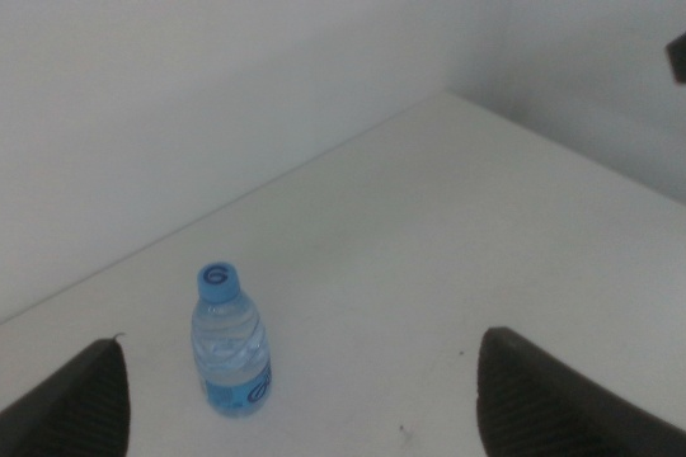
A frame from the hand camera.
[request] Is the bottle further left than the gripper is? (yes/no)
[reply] yes
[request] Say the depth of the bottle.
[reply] about 45.7 cm
